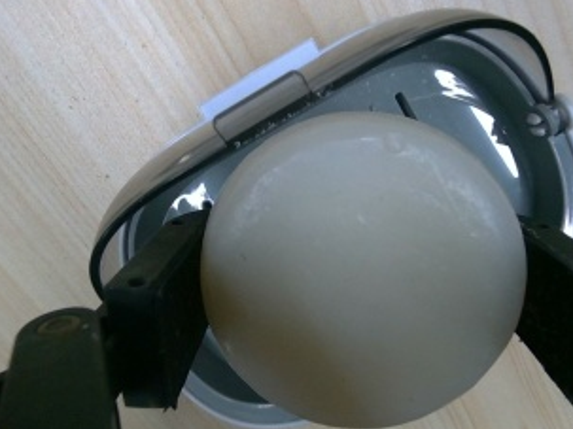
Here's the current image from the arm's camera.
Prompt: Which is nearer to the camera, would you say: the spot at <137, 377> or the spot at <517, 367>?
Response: the spot at <137, 377>

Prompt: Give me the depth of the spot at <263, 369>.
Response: approximately 8.2 centimetres

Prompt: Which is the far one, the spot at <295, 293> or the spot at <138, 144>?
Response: the spot at <138, 144>

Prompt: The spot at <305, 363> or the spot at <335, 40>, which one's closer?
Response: the spot at <305, 363>

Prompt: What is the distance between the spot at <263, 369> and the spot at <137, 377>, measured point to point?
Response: approximately 2.4 centimetres

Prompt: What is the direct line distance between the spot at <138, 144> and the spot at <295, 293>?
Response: approximately 9.8 centimetres

